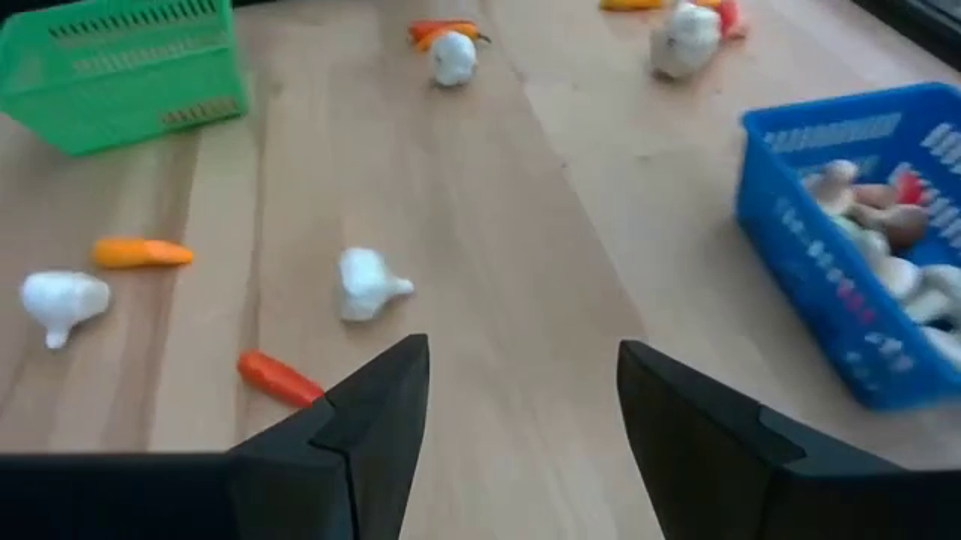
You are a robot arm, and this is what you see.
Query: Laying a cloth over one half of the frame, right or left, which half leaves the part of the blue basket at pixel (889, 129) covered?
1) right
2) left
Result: 1)
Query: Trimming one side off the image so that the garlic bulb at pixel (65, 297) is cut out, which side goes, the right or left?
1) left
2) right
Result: 1)
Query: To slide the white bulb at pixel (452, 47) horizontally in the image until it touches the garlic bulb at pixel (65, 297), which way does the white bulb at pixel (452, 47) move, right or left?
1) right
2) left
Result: 2)
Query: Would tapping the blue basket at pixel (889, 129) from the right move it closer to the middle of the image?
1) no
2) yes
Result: 2)
